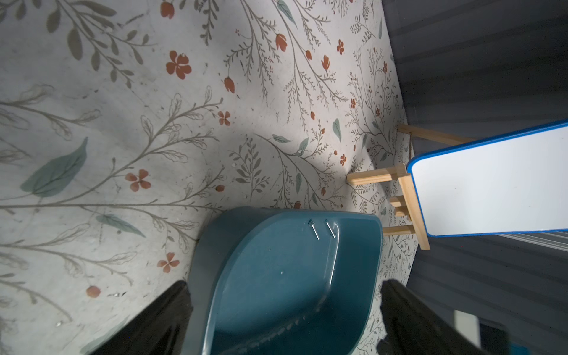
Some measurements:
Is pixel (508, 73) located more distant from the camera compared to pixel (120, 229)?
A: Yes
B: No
A
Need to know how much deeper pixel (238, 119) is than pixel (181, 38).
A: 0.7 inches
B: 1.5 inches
B
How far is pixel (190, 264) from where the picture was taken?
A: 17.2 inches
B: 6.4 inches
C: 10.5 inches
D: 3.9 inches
B
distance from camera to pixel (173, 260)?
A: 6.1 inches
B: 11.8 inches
A
